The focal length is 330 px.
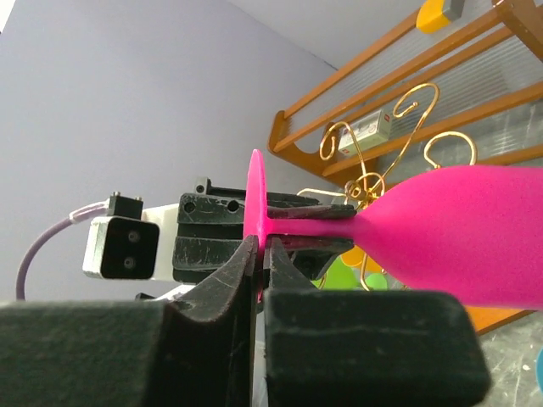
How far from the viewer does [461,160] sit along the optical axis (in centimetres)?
65.3

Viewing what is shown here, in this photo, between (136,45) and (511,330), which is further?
(136,45)

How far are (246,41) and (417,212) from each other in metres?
0.863

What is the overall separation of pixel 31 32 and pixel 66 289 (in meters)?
0.562

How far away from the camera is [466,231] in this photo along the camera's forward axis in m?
0.159

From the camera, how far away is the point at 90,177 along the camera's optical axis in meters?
0.756

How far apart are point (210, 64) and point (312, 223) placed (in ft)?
2.637

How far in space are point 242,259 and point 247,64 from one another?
0.883 m

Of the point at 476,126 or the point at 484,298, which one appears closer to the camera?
the point at 484,298

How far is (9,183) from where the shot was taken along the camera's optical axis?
27.38 inches

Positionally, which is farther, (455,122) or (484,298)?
(455,122)

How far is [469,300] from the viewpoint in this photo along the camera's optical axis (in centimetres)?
17.3

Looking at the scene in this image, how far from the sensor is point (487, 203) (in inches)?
6.29

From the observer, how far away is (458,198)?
0.164 metres

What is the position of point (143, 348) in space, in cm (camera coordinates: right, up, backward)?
(-1.3, -1.4, -3.1)

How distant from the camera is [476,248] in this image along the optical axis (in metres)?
0.158

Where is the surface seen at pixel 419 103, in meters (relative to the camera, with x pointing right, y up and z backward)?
(0.257, 0.178, -0.601)

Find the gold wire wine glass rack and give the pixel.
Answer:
(367,182)
